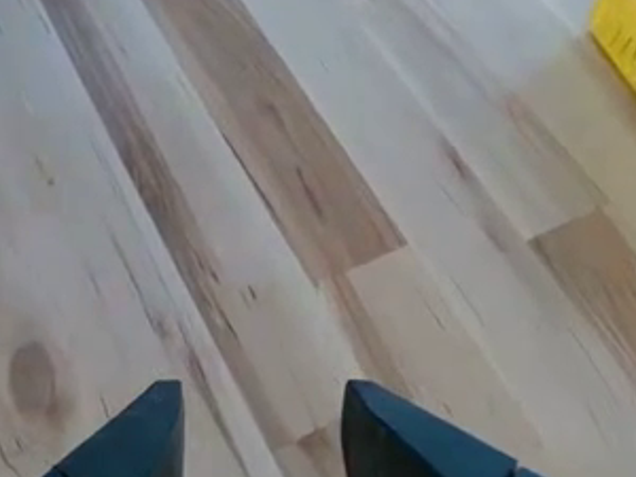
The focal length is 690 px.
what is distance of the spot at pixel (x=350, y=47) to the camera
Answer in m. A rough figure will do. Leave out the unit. 0.33
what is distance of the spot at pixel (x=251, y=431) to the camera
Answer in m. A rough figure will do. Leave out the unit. 0.23
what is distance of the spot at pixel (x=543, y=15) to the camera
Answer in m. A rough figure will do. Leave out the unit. 0.36
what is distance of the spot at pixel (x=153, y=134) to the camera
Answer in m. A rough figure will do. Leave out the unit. 0.29
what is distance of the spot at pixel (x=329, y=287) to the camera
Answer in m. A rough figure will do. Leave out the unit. 0.27
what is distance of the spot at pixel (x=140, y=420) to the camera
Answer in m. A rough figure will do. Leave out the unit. 0.08
